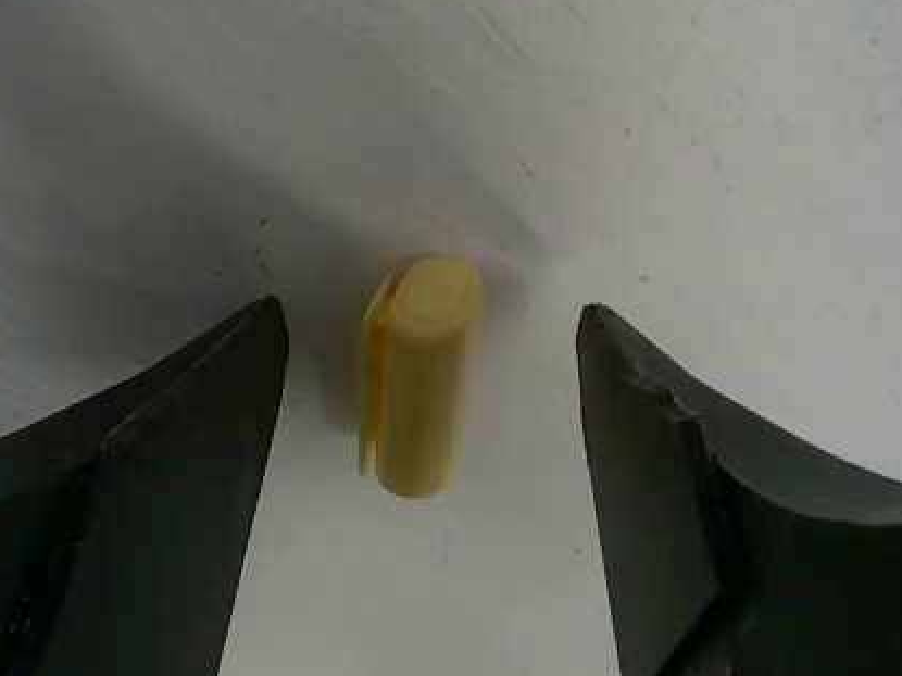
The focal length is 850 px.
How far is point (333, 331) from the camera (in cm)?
15.5
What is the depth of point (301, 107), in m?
0.13
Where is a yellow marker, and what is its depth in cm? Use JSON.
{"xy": [418, 322], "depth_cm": 13.8}
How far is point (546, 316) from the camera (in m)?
0.17
